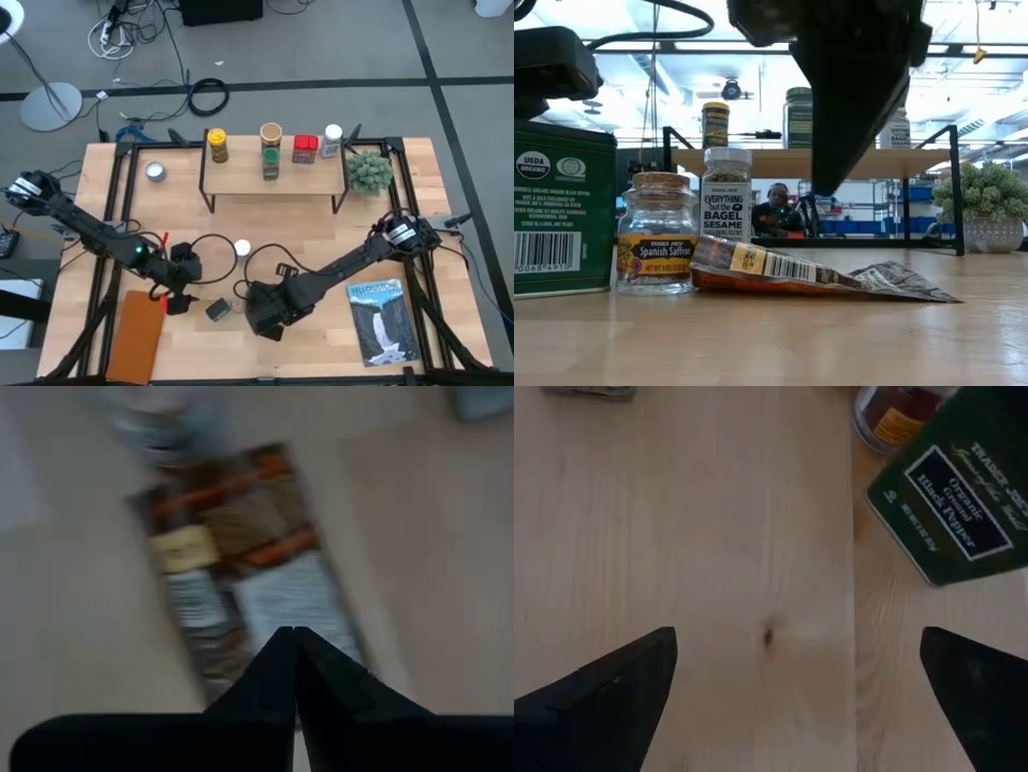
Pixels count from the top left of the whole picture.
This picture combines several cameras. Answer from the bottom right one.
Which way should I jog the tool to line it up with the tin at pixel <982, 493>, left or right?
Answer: right
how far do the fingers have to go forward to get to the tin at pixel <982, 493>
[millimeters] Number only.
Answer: 17
